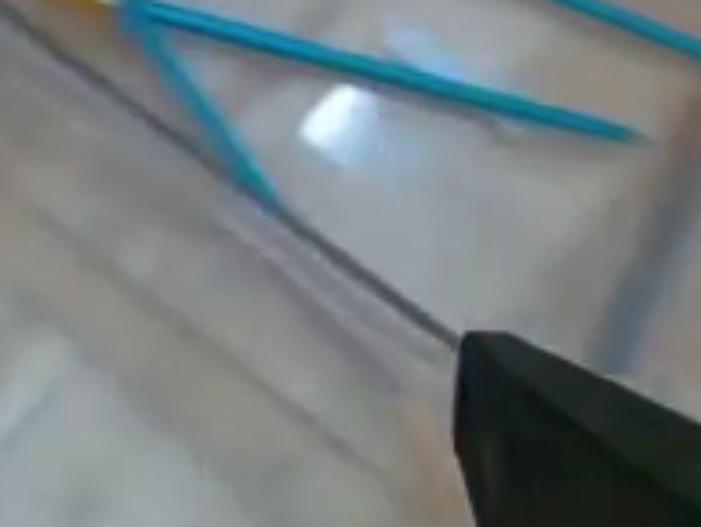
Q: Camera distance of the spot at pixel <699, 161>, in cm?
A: The spot at pixel <699, 161> sits about 31.4 cm away.
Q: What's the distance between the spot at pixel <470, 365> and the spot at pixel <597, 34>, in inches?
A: Estimated: 8.9 in.
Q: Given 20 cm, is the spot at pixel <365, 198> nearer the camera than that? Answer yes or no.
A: No.
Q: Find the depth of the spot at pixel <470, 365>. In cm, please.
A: Roughly 11.0 cm from the viewpoint.
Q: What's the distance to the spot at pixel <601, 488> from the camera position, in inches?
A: Looks like 3.4 in.
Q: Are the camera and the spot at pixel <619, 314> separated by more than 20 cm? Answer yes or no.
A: Yes.
